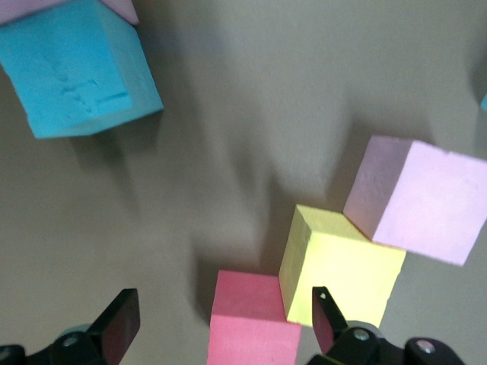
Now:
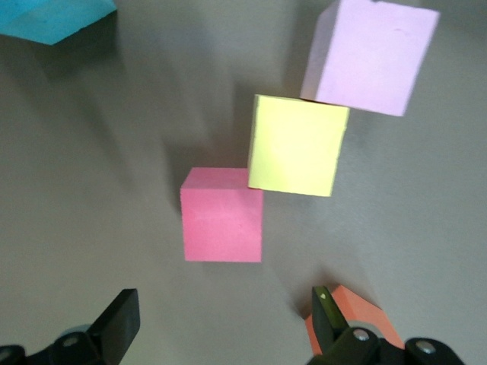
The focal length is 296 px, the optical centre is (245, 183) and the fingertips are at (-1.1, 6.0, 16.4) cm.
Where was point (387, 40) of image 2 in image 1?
[455, 191]
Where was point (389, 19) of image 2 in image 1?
[459, 171]
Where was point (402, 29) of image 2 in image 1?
[472, 182]
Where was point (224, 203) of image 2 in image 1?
[256, 333]
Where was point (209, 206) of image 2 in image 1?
[240, 335]
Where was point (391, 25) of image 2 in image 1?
[461, 177]
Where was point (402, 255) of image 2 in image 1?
out of view
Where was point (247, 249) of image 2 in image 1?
out of view
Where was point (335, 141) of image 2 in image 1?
[388, 283]
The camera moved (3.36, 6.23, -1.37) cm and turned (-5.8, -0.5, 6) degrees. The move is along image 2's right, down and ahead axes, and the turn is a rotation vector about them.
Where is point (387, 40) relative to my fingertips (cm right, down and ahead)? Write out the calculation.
Same point in image 1: (455, 191)
Lens distortion: small
Without the rotation = (455, 191) rotated by (5.8, 0.5, -6) degrees = (458, 139)
Disparity in y = 139 - 40 = 99 px
Pixels from centre = 139 - 183 = -44 px
Depth = (focal length × move down - pixels from centre × move ahead) / disparity = (296 × 6.23 - (-44) × (-1.37)) / 99 = (1844.08 - 60.28) / 99 = 1783.8 / 99 = 18.0 cm
Right of the camera ≈ 8.8 cm
Down from the camera ≈ -8.8 cm
Offset = (right, down, depth) - fingertips = (8.8, -8.8, 18.0) - (-1.1, 6.0, 16.4) = (9.9, -14.8, 1.6) cm
Between the fingers? no
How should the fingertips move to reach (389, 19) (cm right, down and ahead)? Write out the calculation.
Same point in image 1: (459, 171)
Lens distortion: small
Without the rotation = (459, 171) rotated by (5.8, 0.5, -6) degrees = (462, 118)
Disparity in y = 118 - 19 = 99 px
Pixels from centre = 118 - 183 = -65 px
Depth = (focal length × move down - pixels from centre × move ahead) / disparity = (296 × 6.23 - (-65) × (-1.37)) / 99 = (1844.08 - 89.05) / 99 = 1755.03 / 99 = 17.7 cm
Right of the camera ≈ 8.7 cm
Down from the camera ≈ -10.0 cm
Offset = (right, down, depth) - fingertips = (8.7, -10.0, 17.7) - (-1.1, 6.0, 16.4) = (9.8, -16.0, 1.3) cm
Between the fingers? no
